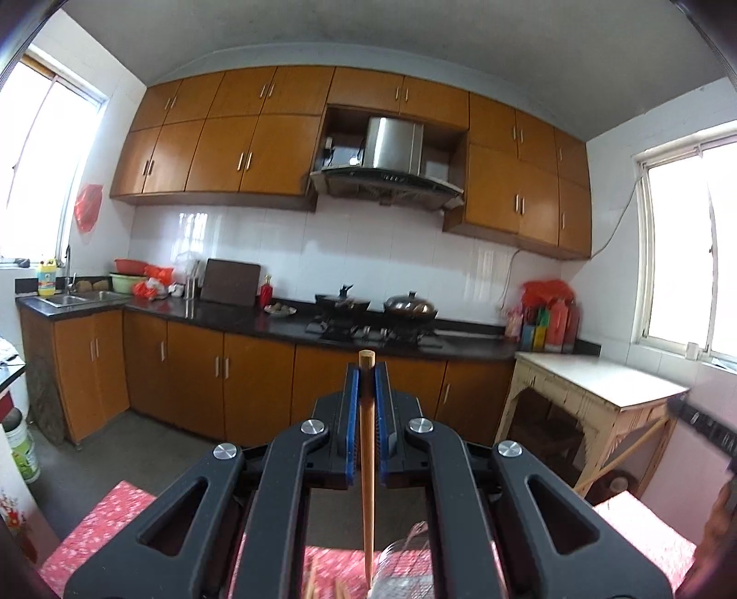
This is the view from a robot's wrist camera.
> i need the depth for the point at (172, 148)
~1361 mm
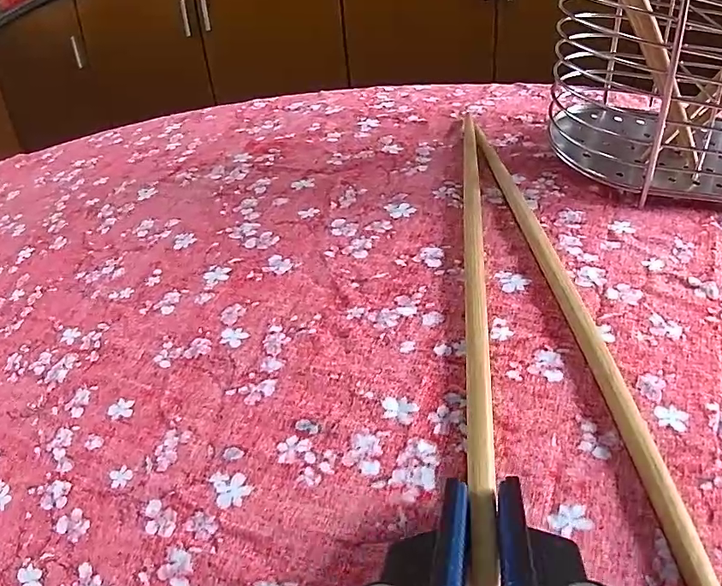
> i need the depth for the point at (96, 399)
~167 mm
